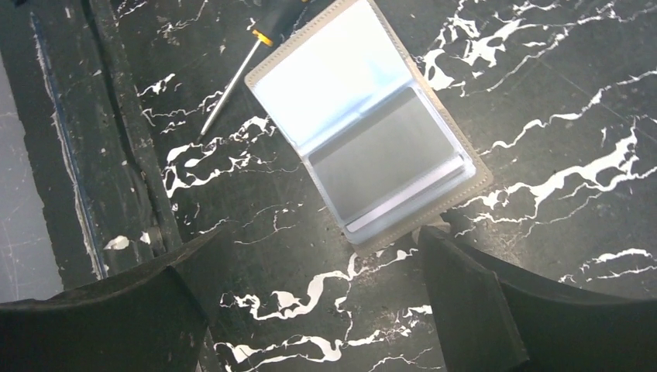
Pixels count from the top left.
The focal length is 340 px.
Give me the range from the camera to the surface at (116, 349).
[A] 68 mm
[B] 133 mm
A
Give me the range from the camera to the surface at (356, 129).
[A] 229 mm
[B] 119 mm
A
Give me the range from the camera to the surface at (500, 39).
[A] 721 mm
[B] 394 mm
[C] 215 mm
C
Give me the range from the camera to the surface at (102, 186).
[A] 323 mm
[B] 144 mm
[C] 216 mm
A
